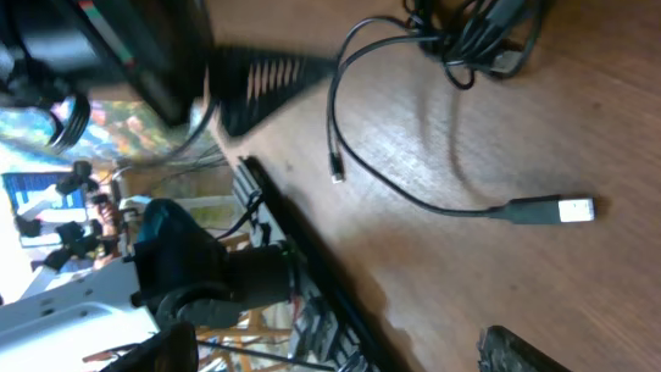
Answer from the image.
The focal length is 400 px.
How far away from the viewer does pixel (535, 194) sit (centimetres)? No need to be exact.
That's 21 centimetres.
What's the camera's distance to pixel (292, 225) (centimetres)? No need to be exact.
Looks like 45 centimetres.
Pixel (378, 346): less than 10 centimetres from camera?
No
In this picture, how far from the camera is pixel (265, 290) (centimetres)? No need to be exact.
That's 39 centimetres.
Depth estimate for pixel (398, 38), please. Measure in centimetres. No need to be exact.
29 centimetres, roughly.
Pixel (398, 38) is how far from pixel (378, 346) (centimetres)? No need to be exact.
About 25 centimetres.
